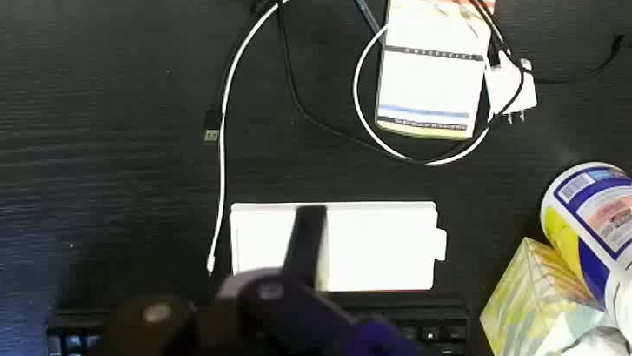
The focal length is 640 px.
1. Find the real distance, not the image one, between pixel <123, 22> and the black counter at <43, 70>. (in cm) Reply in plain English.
Roughly 8.8 centimetres in a straight line.
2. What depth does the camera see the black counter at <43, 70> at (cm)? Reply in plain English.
I'd say 61.2 centimetres.
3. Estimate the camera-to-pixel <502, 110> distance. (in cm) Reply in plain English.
Roughly 60.6 centimetres from the viewpoint.
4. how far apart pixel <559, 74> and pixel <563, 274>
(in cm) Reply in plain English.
Approximately 19.9 centimetres.
